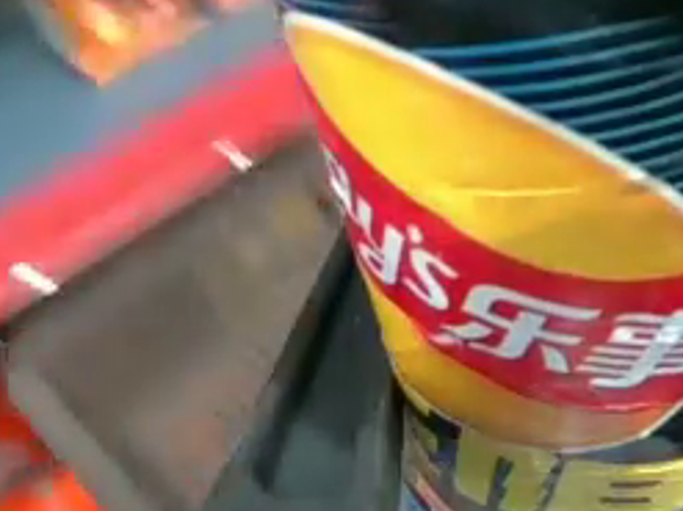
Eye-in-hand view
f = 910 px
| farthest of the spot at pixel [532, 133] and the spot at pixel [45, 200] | The spot at pixel [45, 200]. |
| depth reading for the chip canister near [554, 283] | 6.2 centimetres. |
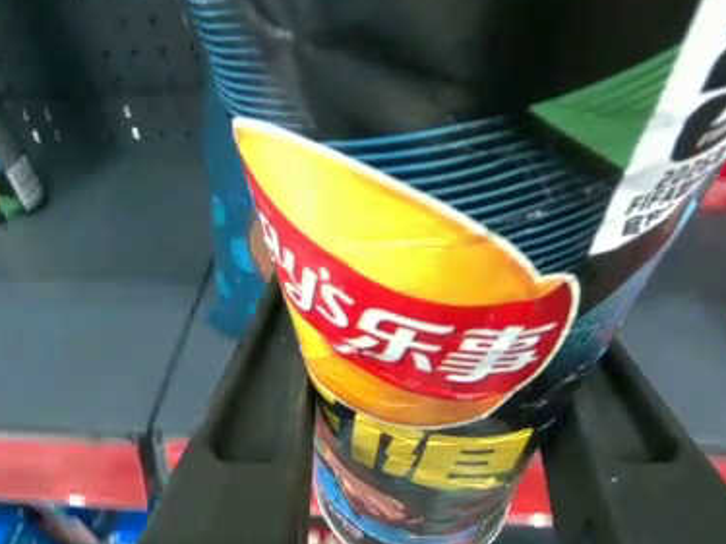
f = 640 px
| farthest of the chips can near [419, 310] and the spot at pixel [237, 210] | The spot at pixel [237, 210]. |
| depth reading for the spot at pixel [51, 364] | 38.9 centimetres. |
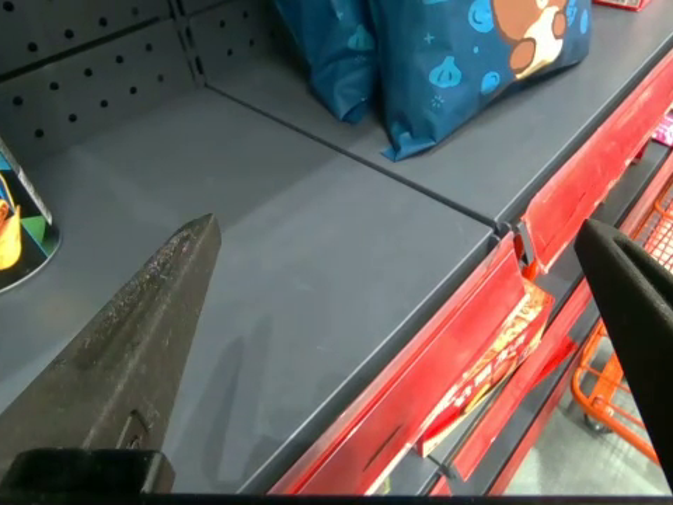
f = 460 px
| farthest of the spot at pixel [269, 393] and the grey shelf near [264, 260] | The grey shelf near [264, 260]. |
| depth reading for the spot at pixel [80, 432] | 6.8 centimetres. |
